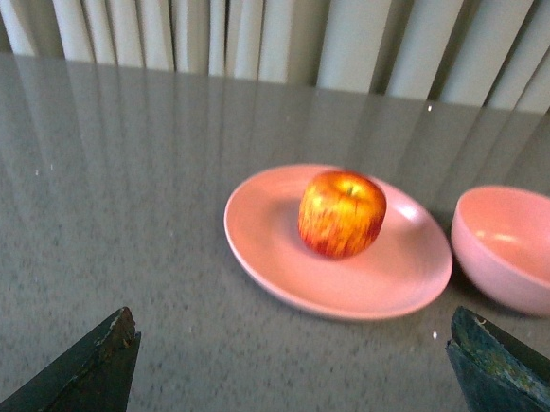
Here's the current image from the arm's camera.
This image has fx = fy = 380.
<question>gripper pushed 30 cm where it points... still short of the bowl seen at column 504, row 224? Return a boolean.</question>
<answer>False</answer>
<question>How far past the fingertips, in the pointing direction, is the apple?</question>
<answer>About 17.7 cm.</answer>
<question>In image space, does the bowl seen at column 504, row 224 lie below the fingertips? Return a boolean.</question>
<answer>False.</answer>
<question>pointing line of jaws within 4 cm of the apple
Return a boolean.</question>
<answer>False</answer>
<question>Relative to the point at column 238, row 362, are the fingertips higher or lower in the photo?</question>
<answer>Higher.</answer>
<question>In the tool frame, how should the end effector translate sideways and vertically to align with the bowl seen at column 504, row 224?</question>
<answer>23.2 cm to the right, 10.3 cm down.</answer>
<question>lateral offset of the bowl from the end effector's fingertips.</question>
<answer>23.2 cm to the right.</answer>
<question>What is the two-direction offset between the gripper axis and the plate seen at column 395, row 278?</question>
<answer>10.9 cm to the right, 11.9 cm down.</answer>
